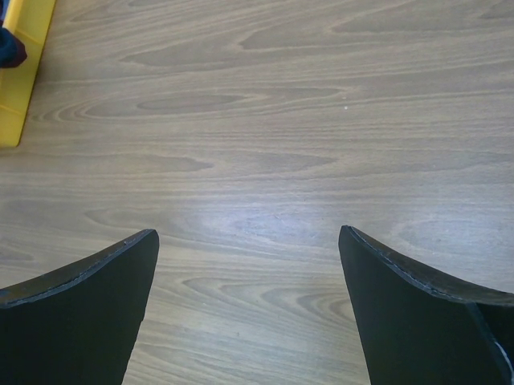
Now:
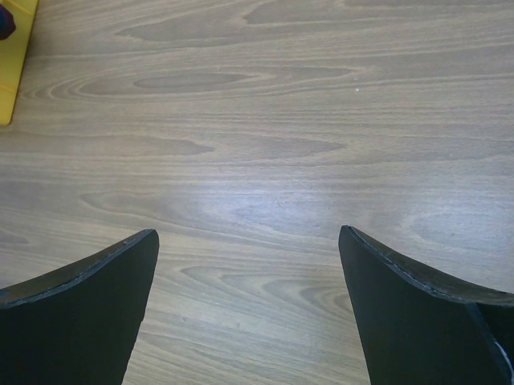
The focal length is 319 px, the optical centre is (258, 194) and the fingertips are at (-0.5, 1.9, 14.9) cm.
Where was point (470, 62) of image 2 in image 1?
[447, 81]
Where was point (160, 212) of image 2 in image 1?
[161, 226]
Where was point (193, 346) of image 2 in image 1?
[195, 356]
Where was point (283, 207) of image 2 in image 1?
[279, 218]
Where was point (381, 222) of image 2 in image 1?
[372, 231]
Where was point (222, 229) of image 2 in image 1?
[222, 241]
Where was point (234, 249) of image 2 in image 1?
[233, 260]
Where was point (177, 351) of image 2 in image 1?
[178, 362]
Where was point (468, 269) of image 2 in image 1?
[455, 273]
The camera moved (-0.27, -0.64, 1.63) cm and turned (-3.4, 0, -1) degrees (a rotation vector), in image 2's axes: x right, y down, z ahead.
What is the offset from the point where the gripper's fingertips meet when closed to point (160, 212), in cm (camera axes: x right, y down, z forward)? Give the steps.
Same point in image 1: (161, 226)
Lens distortion: small
Corrected for the turn = (161, 226) rotated by (3.4, 0, 1) degrees = (161, 205)
Shift in y = 205 − 212 = -7 px, too small to triangulate
Depth by eye ≈ 34.7 cm
Right of the camera = (x − centre x) × depth / focal length = (160 − 258) × 34.7 / 319 = -10.7 cm
Down from the camera = (y − centre y) × depth / focal length = (212 − 194) × 34.7 / 319 = 2.0 cm
Offset = (right, down, depth) − fingertips = (-10.7, 2.0, 34.7) − (-0.5, 1.9, 14.9) = (-10.2, 0.1, 19.8) cm
Would closing now pinch that exact spot? no
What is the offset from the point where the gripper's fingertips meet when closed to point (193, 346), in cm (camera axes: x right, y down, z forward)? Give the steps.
Same point in image 1: (195, 356)
Lens distortion: small
Corrected for the turn = (195, 356) rotated by (3.4, 0, 1) degrees = (194, 332)
Shift in y = 332 − 346 = -14 px
Pixels from centre = 332 − 194 = 138 px
Depth = (focal length × move down − pixels from centre × move ahead) / shift = (319 × (-0.64) − 138 × 1.63) / (-14) = (-204.16 − 224.94) / (-14) = -429.1 / (-14) = 30.7 cm
Right of the camera = (x − centre x) × depth / focal length = (193 − 258) × 30.7 / 319 = -6.3 cm
Down from the camera = (y − centre y) × depth / focal length = (346 − 194) × 30.7 / 319 = 14.6 cm
Offset = (right, down, depth) − fingertips = (-6.3, 14.6, 30.7) − (-0.5, 1.9, 14.9) = (-5.8, 12.7, 15.8) cm
Would closing now pinch that exact spot? no
